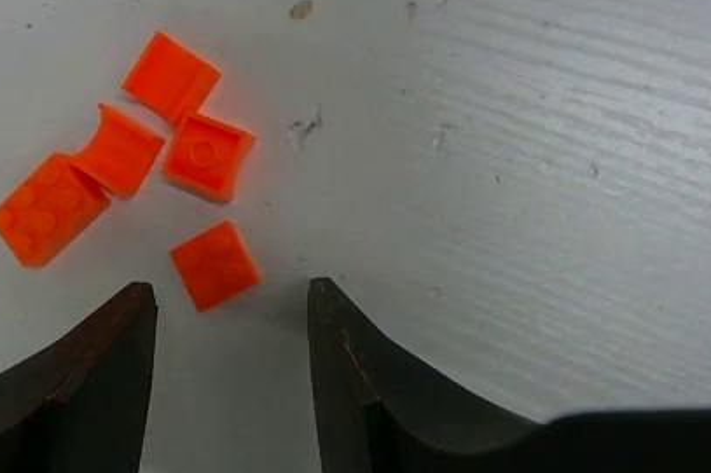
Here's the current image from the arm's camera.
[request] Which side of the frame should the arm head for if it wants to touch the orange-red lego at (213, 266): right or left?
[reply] left
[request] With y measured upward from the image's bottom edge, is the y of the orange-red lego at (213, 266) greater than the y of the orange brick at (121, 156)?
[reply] no
